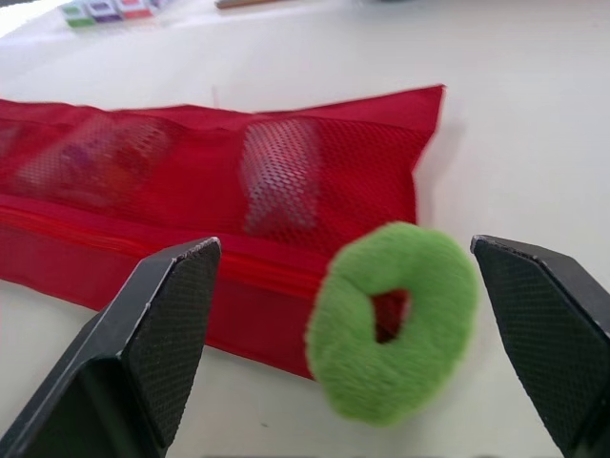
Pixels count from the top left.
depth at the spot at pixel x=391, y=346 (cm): 12
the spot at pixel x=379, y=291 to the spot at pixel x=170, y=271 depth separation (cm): 6
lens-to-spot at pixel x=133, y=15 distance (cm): 60
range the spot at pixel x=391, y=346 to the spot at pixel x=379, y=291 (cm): 2
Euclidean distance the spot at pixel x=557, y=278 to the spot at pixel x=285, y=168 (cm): 16
